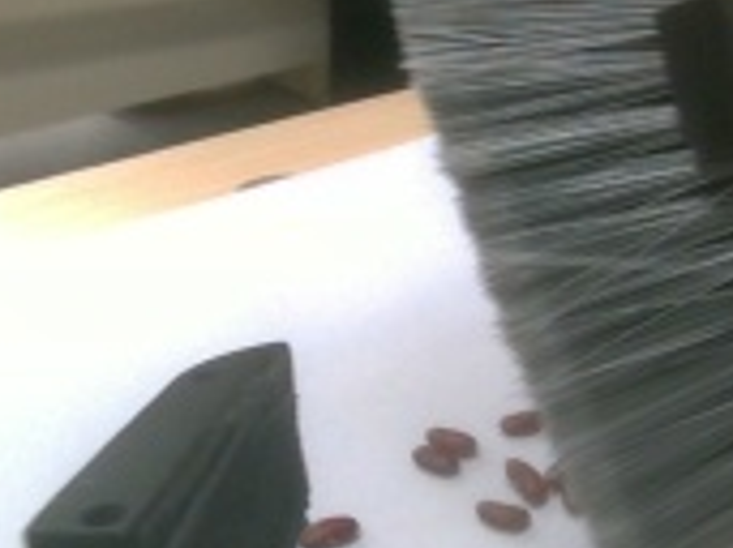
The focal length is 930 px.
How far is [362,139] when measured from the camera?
21.44 inches

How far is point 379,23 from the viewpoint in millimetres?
1513

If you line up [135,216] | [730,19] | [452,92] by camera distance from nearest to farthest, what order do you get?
[730,19]
[452,92]
[135,216]

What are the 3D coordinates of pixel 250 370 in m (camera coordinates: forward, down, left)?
(0.094, 0.010, 0.011)

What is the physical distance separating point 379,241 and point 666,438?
0.25 metres

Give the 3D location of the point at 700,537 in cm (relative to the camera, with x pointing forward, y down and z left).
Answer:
(16.4, 4.9, -6.2)

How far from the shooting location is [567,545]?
25.5cm

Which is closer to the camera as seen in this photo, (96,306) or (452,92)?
(452,92)

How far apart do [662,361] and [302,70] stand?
5.297 ft

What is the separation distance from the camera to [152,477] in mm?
75

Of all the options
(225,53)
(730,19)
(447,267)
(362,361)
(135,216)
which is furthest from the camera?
(225,53)

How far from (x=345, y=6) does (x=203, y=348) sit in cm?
129.7

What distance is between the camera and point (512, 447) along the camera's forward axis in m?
0.29

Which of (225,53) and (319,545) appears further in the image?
(225,53)

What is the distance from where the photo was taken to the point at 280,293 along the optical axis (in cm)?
37.0

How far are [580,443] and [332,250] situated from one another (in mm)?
244

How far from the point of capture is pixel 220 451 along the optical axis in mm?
81

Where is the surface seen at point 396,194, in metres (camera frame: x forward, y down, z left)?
(0.443, -0.036, -0.015)

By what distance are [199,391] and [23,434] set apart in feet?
0.76

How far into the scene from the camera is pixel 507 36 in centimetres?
15.9

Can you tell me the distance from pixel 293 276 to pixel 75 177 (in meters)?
0.18

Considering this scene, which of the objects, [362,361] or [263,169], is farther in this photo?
[263,169]

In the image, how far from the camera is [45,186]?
494mm
